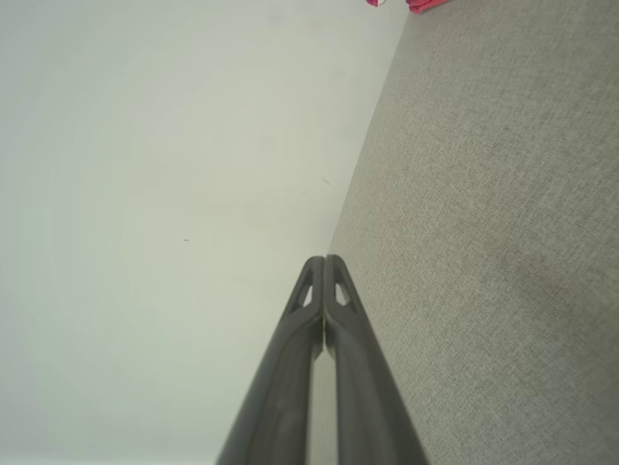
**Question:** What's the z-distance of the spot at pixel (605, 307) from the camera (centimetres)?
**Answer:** The spot at pixel (605, 307) sits about 11.2 centimetres away.

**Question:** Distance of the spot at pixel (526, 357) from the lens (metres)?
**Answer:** Its depth is about 0.138 metres.

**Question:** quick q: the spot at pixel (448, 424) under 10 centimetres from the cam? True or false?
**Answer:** False

